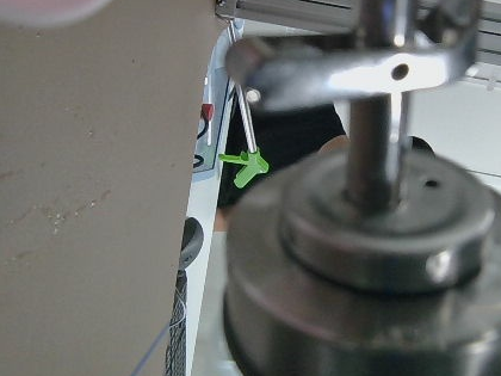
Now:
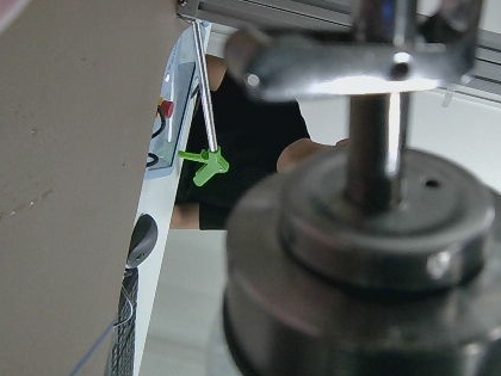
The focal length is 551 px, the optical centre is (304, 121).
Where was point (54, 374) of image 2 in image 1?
[118, 373]
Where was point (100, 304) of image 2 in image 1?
[157, 305]
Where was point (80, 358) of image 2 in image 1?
[141, 358]
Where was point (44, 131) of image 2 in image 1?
[101, 133]
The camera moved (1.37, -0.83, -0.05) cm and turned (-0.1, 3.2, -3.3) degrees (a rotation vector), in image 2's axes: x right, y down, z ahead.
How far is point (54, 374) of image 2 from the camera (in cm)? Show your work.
Same point in image 1: (118, 373)
Lens distortion: small
Without the rotation = (118, 373) rotated by (0.1, -3.2, 3.3) degrees = (69, 365)
Disparity in x = 69 - 54 = 15 px
Pixels from centre = 69 - 304 = -235 px
Depth = (focal length · move right - pixels from centre · move ahead) / disparity = (551 · 1.37 - (-235) · (-0.05)) / 15 = (754.87 - 11.75) / 15 = 743.12 / 15 = 49.5 cm
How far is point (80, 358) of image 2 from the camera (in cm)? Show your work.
Same point in image 1: (141, 358)
Lens distortion: small
Without the rotation = (141, 358) rotated by (0.1, -3.2, 3.3) degrees = (93, 351)
Disparity in x = 93 - 80 = 13 px
Pixels from centre = 93 - 304 = -211 px
Depth = (focal length · move right - pixels from centre · move ahead) / disparity = (551 · 1.37 - (-211) · (-0.05)) / 13 = (754.87 - 10.55) / 13 = 744.32 / 13 = 57.3 cm
